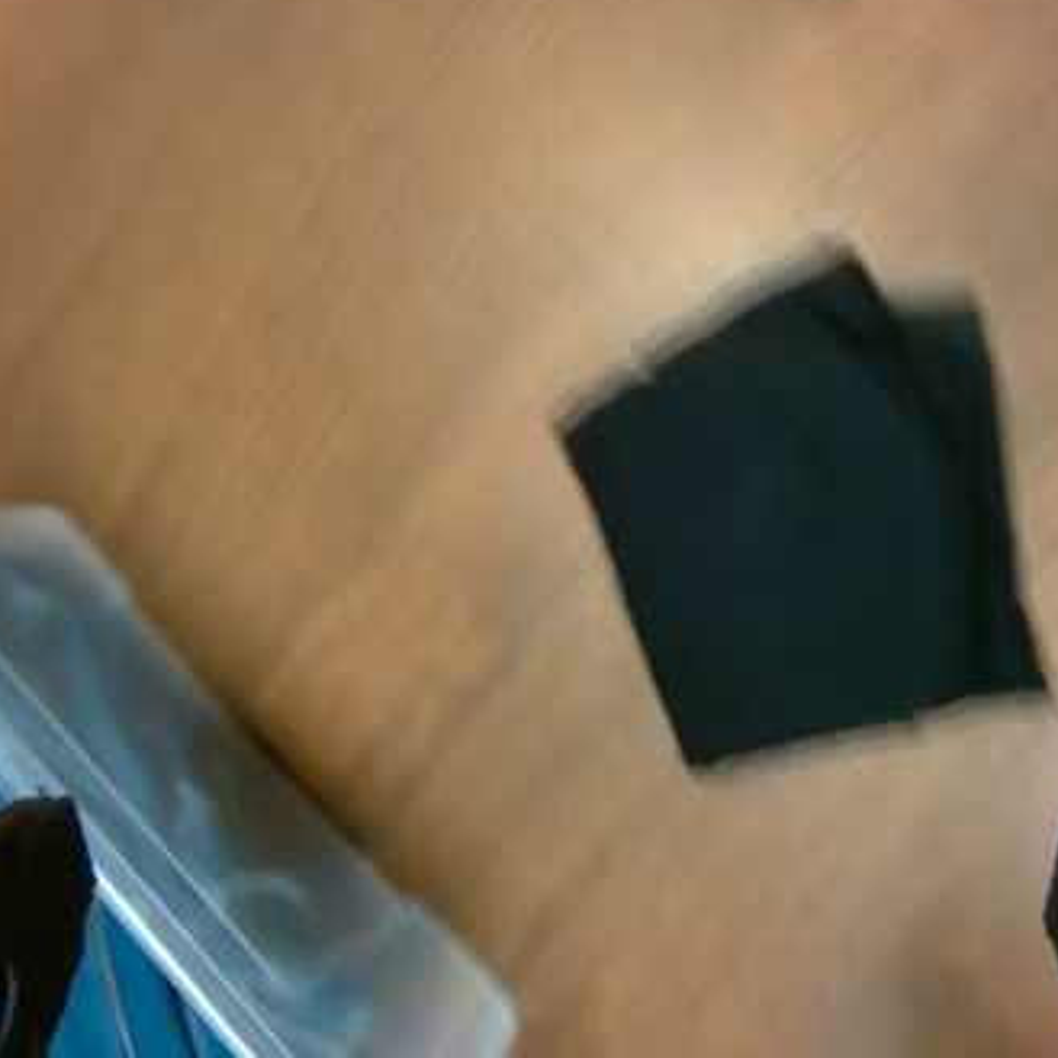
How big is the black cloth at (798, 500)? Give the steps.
Physical size: about 16.4 cm
Endpoints: (755, 304), (849, 725)
Size in the image = sqrt((849 - 755)^2 + (725 - 304)^2) = 431 px
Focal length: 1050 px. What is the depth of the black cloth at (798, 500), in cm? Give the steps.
Distance from the camera = focal length * physical size / size in the image = 1050 * 16.4 / 431 = 40.0 cm
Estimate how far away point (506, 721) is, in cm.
45.3
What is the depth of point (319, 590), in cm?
48.0
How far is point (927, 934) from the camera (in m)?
0.400
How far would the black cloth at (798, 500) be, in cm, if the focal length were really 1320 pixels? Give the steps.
Distance from the camera = focal length * physical size / size in the image = 1320 * 16.4 / 431 = 50.2 cm
